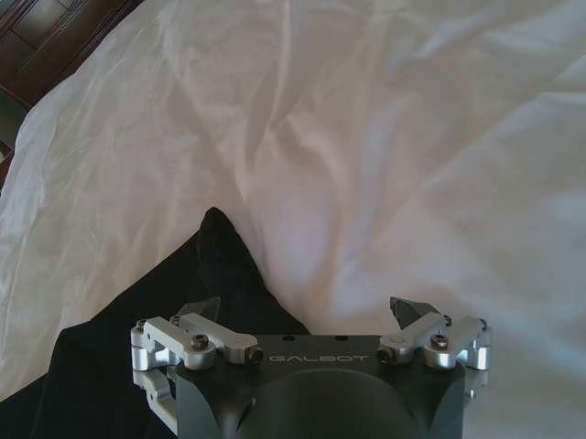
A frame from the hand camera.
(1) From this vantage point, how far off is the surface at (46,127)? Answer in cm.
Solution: I'd say 102.1 cm.
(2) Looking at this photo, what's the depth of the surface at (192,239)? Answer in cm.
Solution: I'd say 36.9 cm.
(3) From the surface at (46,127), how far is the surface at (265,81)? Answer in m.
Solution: Looks like 0.873 m.
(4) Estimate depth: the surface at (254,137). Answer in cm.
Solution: 40.9 cm, roughly.
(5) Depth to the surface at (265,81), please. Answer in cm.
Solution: Somewhere near 46.2 cm.
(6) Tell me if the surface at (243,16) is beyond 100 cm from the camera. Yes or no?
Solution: No
